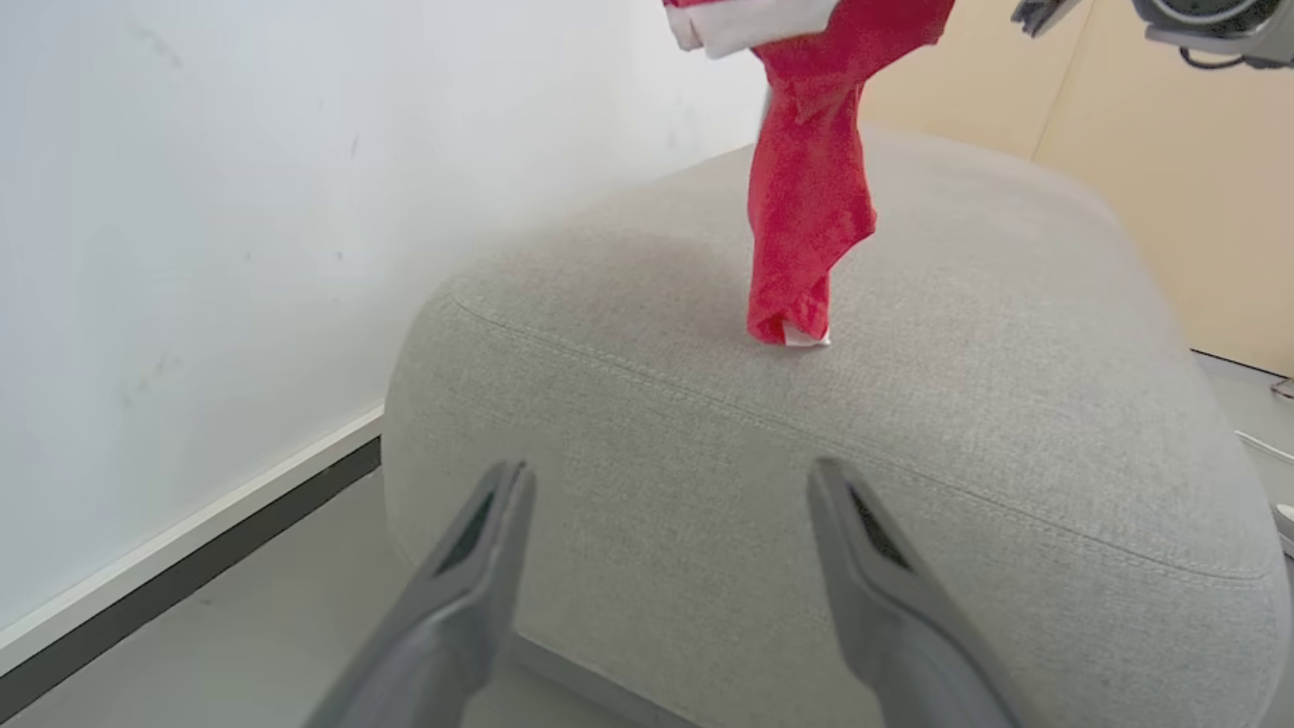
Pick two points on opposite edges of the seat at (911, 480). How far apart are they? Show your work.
Actual size ~ 51.3 cm
Edges: (468, 265), (1285, 663)
Size in the image = sqrt((1285 - 468)**2 + (663 - 265)**2) = 909 px
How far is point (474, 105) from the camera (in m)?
0.72
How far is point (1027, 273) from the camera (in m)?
0.50
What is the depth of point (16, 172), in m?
0.38
